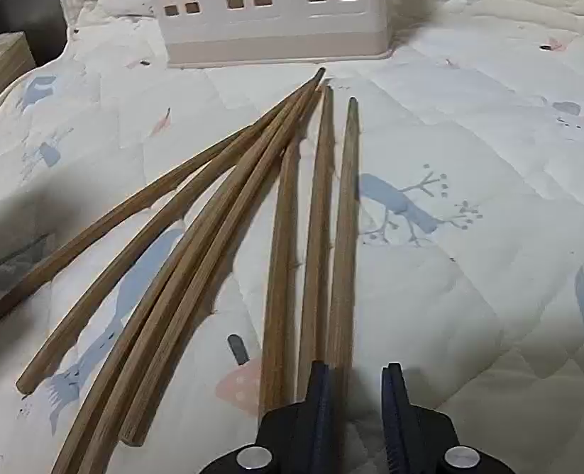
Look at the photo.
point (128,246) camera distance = 0.192 m
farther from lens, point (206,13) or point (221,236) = point (206,13)
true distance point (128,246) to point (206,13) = 0.207 m
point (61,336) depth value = 0.168 m
